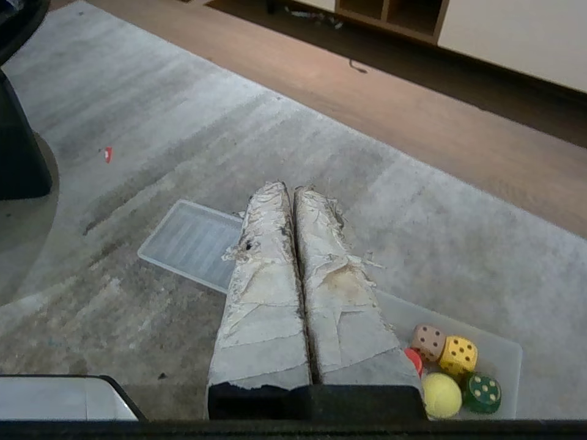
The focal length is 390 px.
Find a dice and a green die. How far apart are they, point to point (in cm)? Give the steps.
Dice: pixel (427, 343), depth ≈ 67.0 cm
Green die: pixel (482, 385), depth ≈ 62.0 cm
Gap across the image ≈ 8.5 cm
Depth gap = 67.0 − 62.0 = 5.0 cm
Total distance = √(gap across the image² + depth gap²) = √(8.5² + 5.0²) = 9.9 cm
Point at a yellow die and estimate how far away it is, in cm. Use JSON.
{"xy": [460, 352], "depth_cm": 65.5}
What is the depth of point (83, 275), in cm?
86.8
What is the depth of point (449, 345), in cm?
66.3
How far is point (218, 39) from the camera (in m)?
1.514
